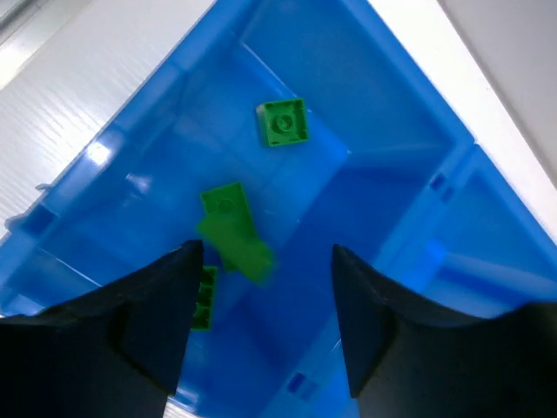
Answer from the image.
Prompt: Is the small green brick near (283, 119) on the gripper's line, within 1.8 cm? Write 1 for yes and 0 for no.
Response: 0

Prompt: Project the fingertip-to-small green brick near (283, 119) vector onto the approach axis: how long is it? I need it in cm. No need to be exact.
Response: 14

